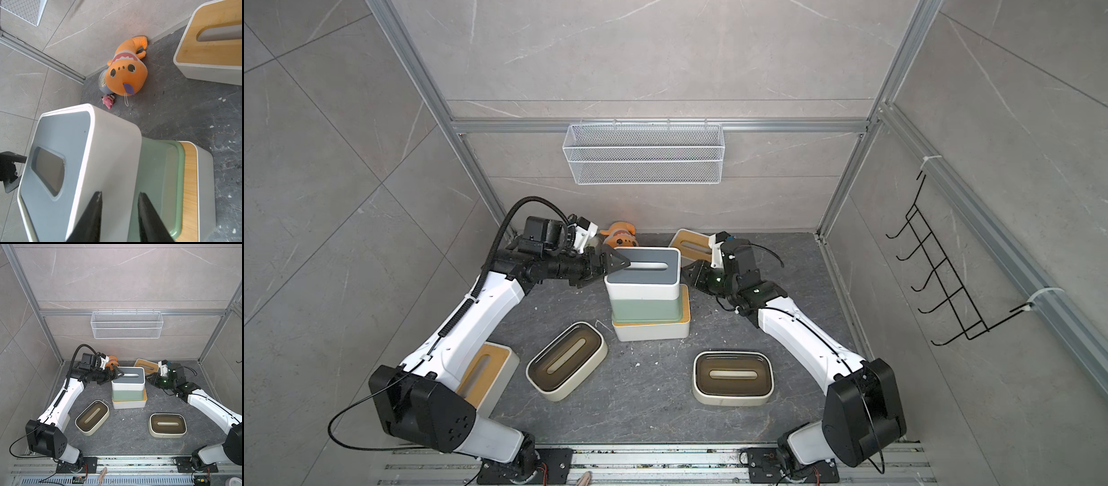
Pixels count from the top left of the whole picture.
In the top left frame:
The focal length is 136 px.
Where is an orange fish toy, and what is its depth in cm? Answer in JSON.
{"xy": [125, 71], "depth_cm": 36.3}
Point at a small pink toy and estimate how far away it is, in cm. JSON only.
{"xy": [108, 100], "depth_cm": 49.5}
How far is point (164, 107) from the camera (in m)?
0.352
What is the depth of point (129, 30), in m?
0.455
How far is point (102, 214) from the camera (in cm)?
9.5
